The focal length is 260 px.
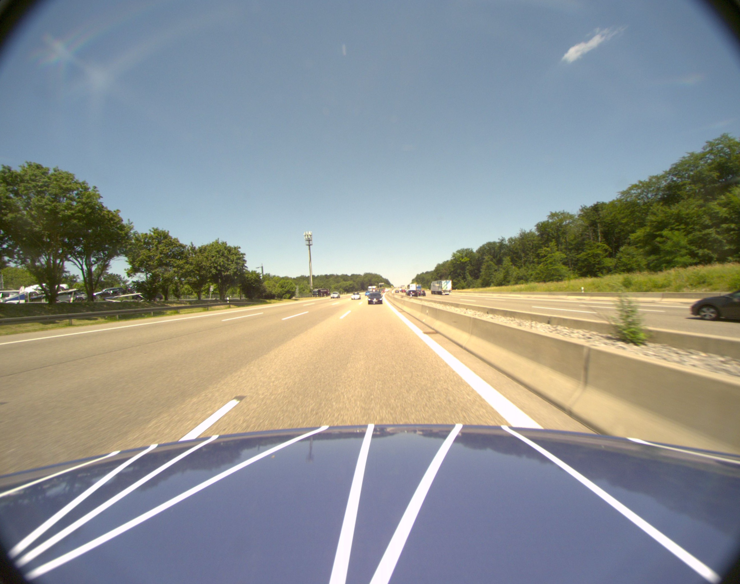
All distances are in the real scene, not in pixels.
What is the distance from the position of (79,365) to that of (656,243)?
179ft

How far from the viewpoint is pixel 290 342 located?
354 inches

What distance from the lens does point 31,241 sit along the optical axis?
19.2 meters

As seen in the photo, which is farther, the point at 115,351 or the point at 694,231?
the point at 694,231

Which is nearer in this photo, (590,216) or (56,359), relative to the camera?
(56,359)

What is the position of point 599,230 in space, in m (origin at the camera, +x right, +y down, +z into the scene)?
(62.15, -17.47, 70.94)

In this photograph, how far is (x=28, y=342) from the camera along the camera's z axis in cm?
1021

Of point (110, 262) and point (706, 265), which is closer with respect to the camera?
point (110, 262)

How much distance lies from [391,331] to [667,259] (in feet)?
143

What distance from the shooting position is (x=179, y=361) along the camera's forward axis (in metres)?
6.63

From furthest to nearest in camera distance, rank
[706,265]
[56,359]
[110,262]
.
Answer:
[706,265] > [110,262] > [56,359]

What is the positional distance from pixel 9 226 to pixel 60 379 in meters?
25.0

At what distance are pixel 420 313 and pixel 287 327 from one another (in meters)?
6.80

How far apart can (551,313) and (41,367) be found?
21489mm

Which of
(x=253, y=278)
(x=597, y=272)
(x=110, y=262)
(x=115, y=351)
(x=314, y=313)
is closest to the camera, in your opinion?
(x=115, y=351)

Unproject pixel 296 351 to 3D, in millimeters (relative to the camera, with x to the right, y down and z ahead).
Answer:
(-2148, 1640, 7483)

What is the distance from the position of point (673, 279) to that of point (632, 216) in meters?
57.2

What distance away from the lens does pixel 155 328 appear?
533 inches

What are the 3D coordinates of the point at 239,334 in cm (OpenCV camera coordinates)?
(-558, 166, 1101)

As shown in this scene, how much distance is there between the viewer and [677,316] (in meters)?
13.4

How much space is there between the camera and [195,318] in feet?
61.2

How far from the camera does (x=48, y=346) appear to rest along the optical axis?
916cm

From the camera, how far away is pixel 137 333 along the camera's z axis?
12047mm
